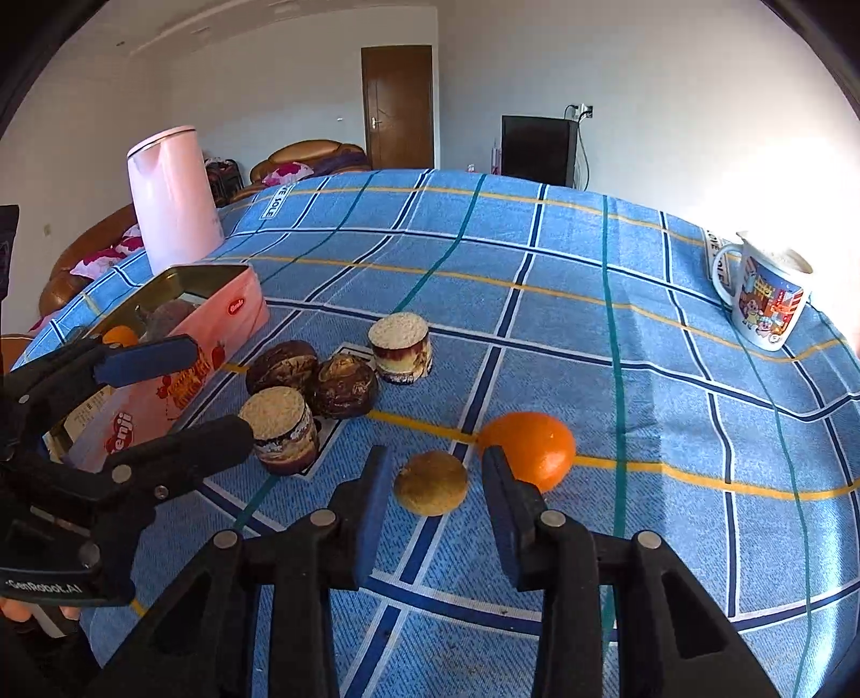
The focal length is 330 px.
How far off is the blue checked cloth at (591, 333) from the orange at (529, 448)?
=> 0.133 m.
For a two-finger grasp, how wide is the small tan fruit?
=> 0.027 m.
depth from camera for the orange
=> 0.120 m.
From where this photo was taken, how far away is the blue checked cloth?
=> 0.215 m.
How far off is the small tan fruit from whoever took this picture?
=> 0.118 m.
